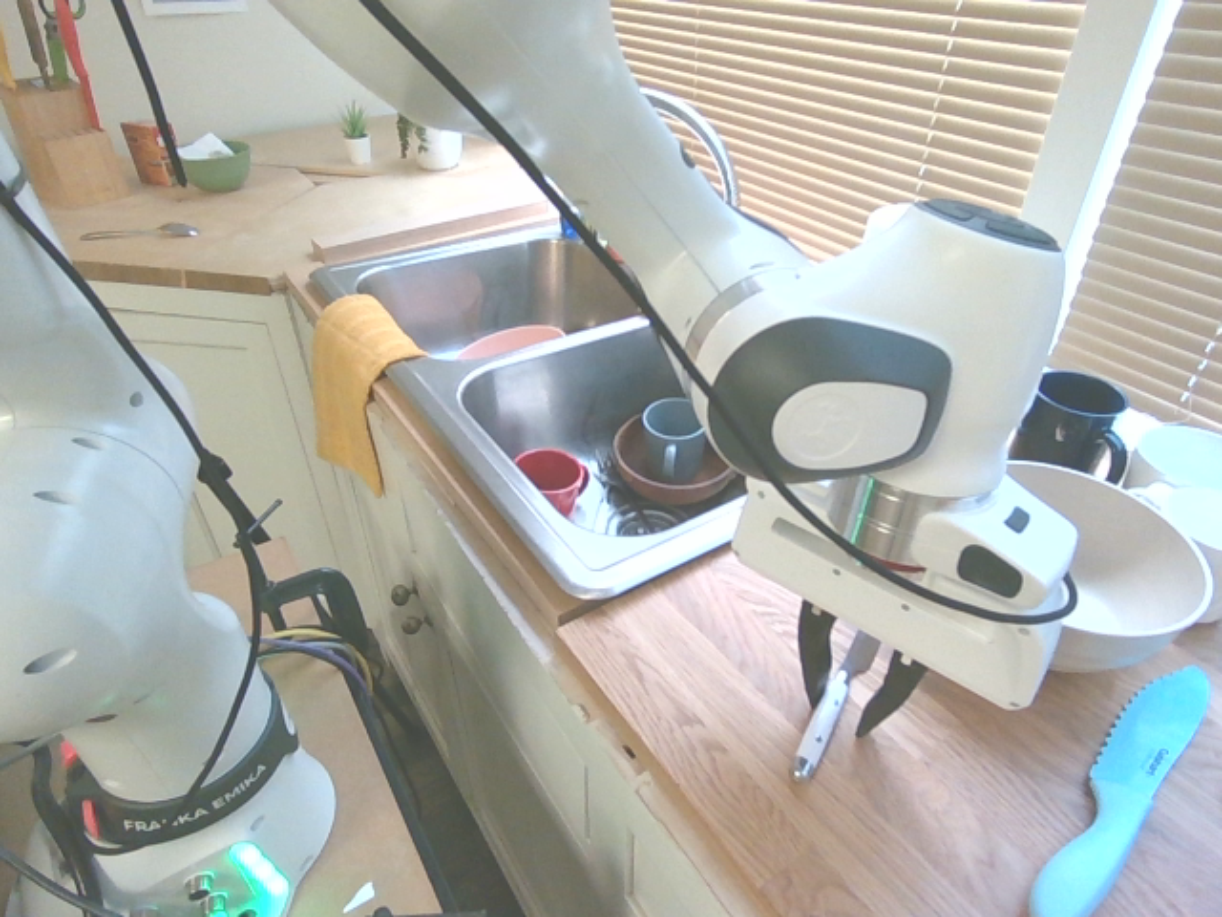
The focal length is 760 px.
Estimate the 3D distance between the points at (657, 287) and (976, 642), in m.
0.262
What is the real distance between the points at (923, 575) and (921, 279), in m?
0.175
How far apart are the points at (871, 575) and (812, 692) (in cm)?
12.1
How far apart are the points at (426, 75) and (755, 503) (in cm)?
32.3
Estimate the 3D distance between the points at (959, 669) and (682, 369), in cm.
23.5
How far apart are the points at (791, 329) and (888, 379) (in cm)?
4.6
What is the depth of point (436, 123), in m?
0.281
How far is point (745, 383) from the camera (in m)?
0.326
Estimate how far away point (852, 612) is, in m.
0.466
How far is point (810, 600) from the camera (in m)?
0.496
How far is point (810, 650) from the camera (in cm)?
51.2
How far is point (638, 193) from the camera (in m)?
0.387
